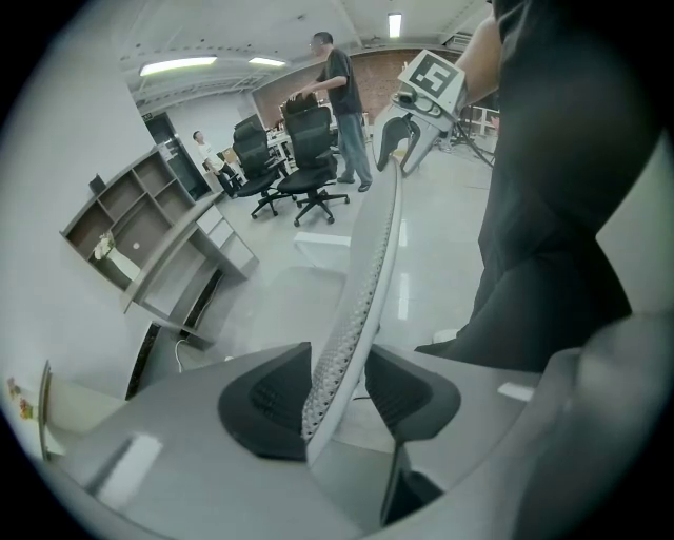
> Give me the depth of the point at (261, 277). No need to be exact.
134cm
> Say which is nearer to the lens: the point at (344, 168) or the point at (319, 138).
the point at (319, 138)
> What is the distance between the point at (395, 277) and the point at (254, 309), measured point to point? No need to be exact.
110cm
> How much extra distance from the camera does the point at (395, 277) have compared with the point at (315, 402)? No need to be exact.
100cm
> Kindly provide the distance between the point at (319, 138) and the point at (254, 292). No need to be exact.
155cm
